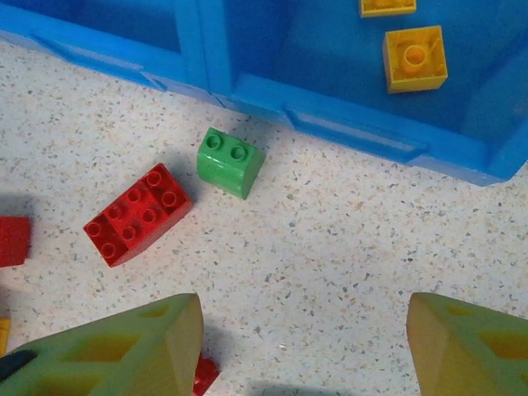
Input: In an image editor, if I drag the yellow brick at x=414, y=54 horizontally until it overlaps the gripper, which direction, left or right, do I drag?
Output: left
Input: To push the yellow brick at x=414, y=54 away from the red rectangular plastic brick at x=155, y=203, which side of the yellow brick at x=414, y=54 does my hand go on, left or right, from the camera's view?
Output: left
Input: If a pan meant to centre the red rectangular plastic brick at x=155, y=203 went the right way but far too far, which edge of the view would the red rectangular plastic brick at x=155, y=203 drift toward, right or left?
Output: right
